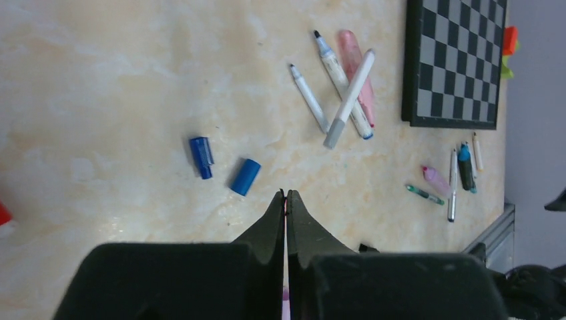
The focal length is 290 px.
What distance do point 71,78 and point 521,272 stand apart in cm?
67.3

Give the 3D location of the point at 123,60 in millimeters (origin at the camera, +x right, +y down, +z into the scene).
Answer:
(-113, -69, 198)

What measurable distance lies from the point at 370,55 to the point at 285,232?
273mm

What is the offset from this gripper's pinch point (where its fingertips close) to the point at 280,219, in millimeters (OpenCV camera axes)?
(-3, 2, -45)

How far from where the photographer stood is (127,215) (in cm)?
20.8

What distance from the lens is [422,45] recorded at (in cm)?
38.5

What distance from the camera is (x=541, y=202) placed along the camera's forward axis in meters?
0.702

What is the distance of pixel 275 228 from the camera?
0.095 meters

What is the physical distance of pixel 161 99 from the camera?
214 millimetres

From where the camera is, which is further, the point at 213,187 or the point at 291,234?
the point at 213,187

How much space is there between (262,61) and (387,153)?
22.0 centimetres

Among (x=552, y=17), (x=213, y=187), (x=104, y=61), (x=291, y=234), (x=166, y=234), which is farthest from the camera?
(x=552, y=17)

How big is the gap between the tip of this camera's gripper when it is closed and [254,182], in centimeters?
12.5

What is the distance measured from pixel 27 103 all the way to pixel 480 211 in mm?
738

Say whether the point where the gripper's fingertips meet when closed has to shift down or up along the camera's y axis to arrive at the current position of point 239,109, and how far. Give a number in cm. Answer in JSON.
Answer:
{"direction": "up", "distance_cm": 6.4}

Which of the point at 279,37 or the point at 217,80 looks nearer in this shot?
the point at 217,80

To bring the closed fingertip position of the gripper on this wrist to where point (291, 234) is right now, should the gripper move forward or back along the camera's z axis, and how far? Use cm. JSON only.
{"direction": "back", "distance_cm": 5.9}

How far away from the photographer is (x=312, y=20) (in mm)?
293

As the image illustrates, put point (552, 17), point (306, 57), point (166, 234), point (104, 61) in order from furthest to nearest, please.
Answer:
1. point (552, 17)
2. point (306, 57)
3. point (166, 234)
4. point (104, 61)

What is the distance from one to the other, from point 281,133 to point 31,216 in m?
0.197

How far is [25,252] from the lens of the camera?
0.575 ft

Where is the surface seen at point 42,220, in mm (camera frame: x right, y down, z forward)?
(-154, 38, 179)

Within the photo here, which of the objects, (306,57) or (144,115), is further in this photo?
(306,57)

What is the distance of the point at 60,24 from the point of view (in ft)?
0.577

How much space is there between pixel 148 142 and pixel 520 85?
81.1 centimetres

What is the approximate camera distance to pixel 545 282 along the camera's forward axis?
0.468m

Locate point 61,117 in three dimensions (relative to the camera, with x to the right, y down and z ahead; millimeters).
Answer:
(-143, -27, 180)
